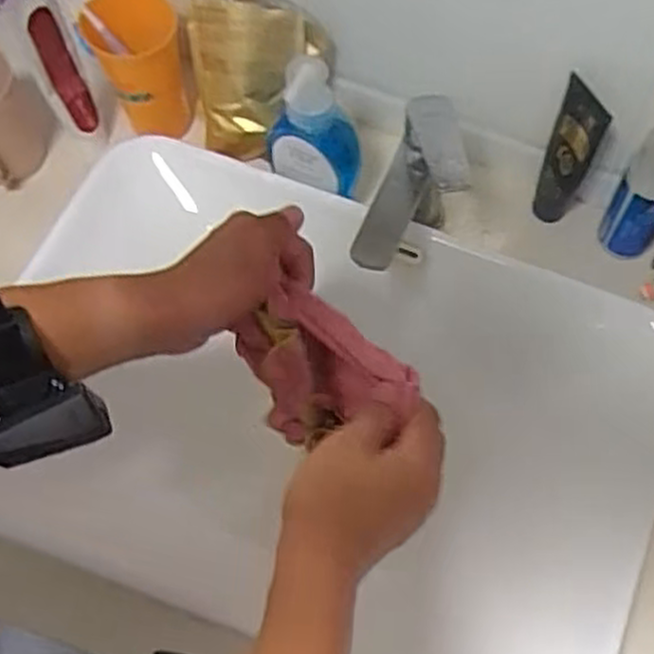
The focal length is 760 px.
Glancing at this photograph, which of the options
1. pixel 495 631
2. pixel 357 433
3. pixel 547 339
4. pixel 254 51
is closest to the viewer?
pixel 357 433

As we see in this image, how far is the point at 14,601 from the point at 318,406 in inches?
12.42

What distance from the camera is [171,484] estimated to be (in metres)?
0.69

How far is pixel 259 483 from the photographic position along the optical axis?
0.69 meters

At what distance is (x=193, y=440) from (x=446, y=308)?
10.67 inches

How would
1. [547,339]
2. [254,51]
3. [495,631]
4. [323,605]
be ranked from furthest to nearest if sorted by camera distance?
[254,51], [547,339], [495,631], [323,605]

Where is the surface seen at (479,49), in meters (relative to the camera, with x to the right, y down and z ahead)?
(0.181, -0.319, 0.933)

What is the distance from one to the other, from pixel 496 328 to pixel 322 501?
36.4 cm

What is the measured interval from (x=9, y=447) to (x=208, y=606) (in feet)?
0.69

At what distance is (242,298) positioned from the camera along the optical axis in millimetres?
497

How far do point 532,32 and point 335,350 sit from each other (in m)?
0.55

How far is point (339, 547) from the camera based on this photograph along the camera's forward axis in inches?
15.06

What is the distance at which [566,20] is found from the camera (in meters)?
0.83

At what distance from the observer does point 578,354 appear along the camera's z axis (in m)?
0.69

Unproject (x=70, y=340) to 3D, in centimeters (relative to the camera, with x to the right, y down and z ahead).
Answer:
(-14.9, 1.1, 47.6)

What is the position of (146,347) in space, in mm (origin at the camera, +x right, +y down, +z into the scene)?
(-113, 15, 508)

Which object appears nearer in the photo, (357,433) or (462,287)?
(357,433)

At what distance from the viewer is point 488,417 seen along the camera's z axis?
69.7 centimetres

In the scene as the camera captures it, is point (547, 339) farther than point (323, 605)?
Yes

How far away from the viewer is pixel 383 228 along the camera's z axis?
2.166 feet

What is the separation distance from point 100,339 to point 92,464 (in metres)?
0.24

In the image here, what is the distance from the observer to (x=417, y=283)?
2.467ft

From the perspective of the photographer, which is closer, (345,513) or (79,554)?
(345,513)
